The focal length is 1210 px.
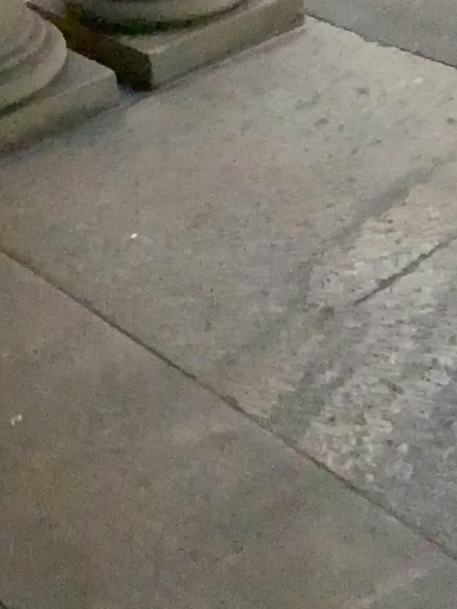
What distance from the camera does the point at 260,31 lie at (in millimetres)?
3379

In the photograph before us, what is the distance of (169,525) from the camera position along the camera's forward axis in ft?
6.37

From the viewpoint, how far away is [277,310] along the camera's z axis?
93.1 inches

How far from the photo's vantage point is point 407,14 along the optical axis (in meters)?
3.46

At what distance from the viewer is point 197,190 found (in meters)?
2.77

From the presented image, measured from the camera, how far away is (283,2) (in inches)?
134

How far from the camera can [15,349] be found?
7.72ft

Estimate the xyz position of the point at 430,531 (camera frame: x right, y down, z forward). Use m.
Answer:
(0.31, 0.35, 1.87)

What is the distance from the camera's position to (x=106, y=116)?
122 inches

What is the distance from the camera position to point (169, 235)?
2.62 metres

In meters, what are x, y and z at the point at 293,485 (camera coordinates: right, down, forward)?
(0.11, 0.29, 1.98)
